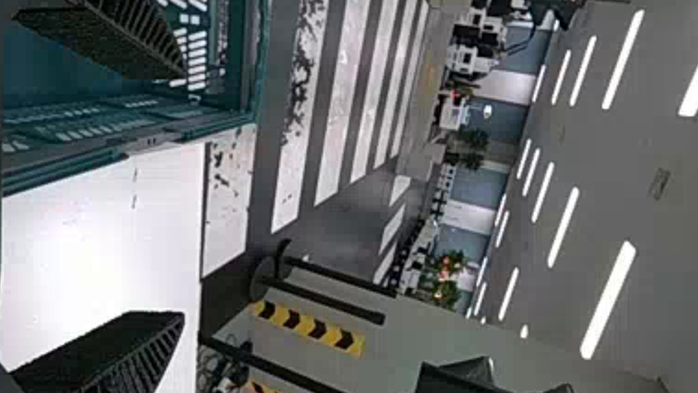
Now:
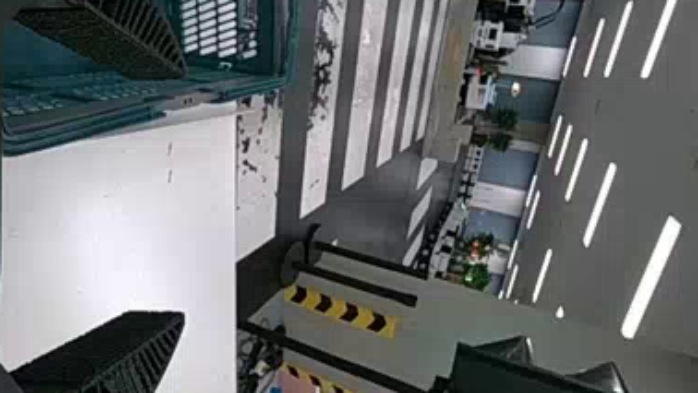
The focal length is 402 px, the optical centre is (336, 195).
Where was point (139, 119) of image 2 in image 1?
[101, 162]
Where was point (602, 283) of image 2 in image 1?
[564, 303]
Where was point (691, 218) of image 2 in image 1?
[646, 244]
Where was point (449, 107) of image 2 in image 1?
[423, 127]
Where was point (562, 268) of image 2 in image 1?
[527, 288]
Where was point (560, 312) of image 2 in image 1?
[524, 332]
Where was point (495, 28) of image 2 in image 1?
[470, 53]
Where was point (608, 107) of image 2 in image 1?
[573, 134]
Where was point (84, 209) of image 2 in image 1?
[42, 236]
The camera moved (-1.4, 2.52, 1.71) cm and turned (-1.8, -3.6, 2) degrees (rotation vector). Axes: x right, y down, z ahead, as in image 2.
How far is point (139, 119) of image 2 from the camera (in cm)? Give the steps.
In image 1: (101, 162)
Lens distortion: small
Corrected for the turn = (101, 162) rotated by (1.8, 3.6, -2) degrees = (132, 158)
Shift in y = 158 − 119 = 39 px
Pixels from centre = 158 − 195 = -37 px
Depth = (focal length × move down − pixels from centre × move ahead) ÷ shift = (402 × 2.52 − (-37) × 1.71) ÷ 39 = (1013.04 − (-63.27)) ÷ 39 = 1076.31 ÷ 39 = 27.6 cm
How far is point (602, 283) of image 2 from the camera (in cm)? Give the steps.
In image 1: (564, 303)
Lens distortion: small
Corrected for the turn = (564, 303) rotated by (1.8, 3.6, -2) degrees = (600, 285)
Shift in x = 600 − 602 = -2 px, too small to triangulate
Depth ≈ 467.9 cm
